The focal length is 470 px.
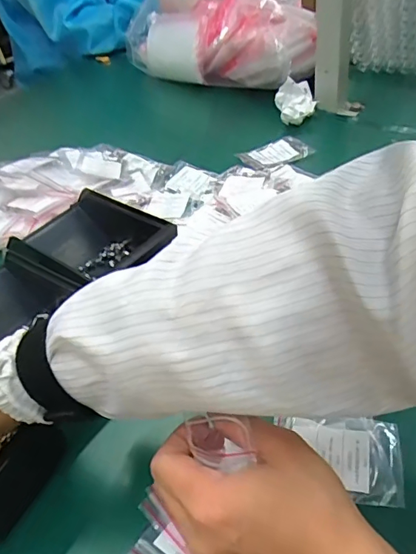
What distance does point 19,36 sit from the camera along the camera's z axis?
1.25 meters

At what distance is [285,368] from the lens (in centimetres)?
23.2

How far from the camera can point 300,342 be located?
229 mm

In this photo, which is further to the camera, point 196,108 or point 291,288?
point 196,108

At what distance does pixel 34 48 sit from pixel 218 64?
1.980 ft

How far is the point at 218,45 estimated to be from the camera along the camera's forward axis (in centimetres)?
82.1

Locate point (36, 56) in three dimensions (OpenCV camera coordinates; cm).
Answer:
(-41.0, -52.8, 123.0)

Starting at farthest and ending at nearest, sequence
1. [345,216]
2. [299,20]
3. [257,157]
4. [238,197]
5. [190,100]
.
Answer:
[190,100] > [299,20] > [257,157] > [238,197] > [345,216]

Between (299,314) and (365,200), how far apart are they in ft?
0.21

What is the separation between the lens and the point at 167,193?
0.65 m

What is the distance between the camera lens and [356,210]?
0.23m

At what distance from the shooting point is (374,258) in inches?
8.36

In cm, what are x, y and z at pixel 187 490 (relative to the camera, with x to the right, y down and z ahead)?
(-1.1, 12.1, 26.0)

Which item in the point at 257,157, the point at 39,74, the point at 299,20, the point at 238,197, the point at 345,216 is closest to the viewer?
the point at 345,216

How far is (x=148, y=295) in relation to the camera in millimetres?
248

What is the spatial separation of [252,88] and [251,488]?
71.6 centimetres

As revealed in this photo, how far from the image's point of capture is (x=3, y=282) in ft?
1.71

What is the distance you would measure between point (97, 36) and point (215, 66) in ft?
1.18

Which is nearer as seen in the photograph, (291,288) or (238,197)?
(291,288)

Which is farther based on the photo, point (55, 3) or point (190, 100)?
point (55, 3)

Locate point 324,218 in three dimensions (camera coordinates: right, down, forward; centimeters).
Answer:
(5.4, -2.7, 21.9)

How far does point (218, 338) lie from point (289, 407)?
0.05 metres

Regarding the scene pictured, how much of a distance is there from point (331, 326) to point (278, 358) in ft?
0.10
